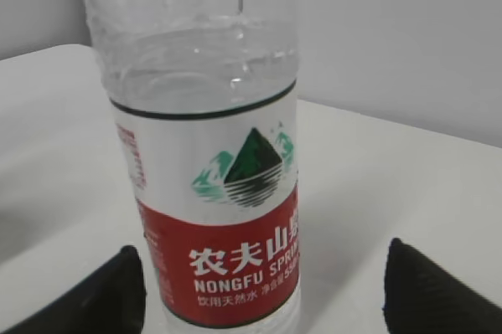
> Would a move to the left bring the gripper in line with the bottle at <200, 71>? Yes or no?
Yes
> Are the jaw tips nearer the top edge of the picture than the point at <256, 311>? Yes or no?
Yes
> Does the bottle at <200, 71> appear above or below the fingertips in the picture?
Above
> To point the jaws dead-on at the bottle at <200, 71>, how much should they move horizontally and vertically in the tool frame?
Left by 17 mm; up by 55 mm
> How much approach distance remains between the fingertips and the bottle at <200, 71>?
Approximately 16 mm
